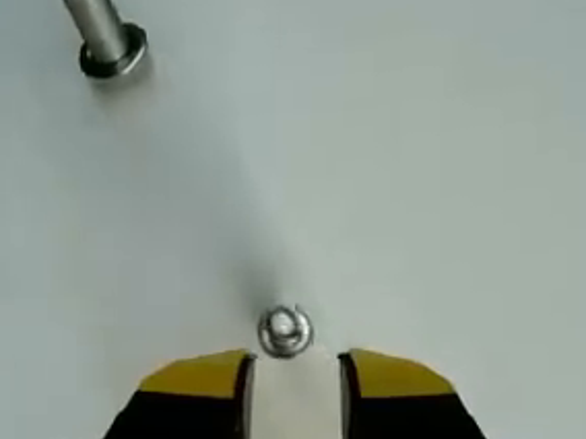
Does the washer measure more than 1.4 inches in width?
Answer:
No
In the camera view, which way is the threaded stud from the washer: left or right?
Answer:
Left
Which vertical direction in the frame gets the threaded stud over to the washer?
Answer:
Down
